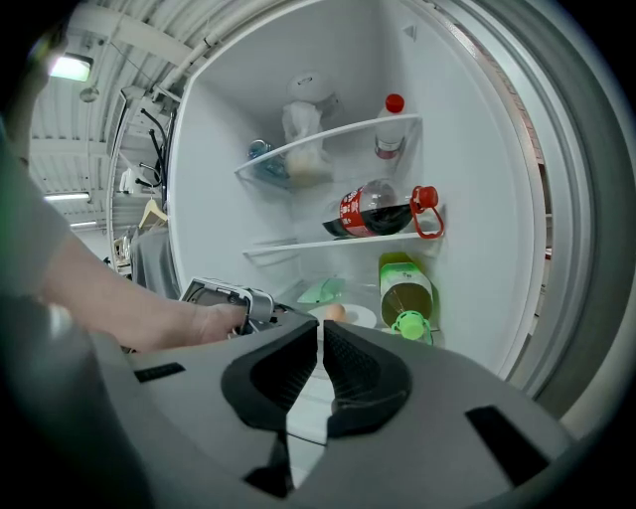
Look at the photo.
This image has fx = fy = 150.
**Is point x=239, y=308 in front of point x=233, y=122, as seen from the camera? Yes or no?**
Yes

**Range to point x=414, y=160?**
0.26 m

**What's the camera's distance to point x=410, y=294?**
0.21 m

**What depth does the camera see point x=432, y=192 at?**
0.17 m

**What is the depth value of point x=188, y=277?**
0.21 m

